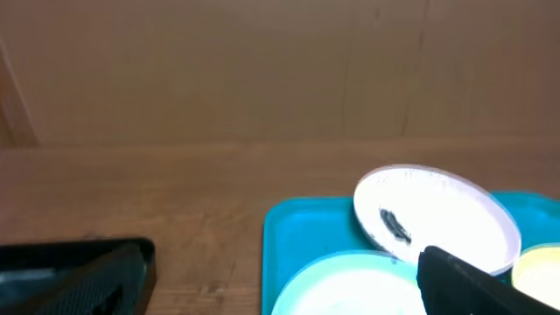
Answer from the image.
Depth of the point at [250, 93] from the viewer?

Approximately 0.584 meters.

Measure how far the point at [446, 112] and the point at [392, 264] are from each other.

About 0.457 meters apart.

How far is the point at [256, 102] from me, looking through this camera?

It's 0.594 meters away.

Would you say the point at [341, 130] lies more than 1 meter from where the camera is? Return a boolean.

false

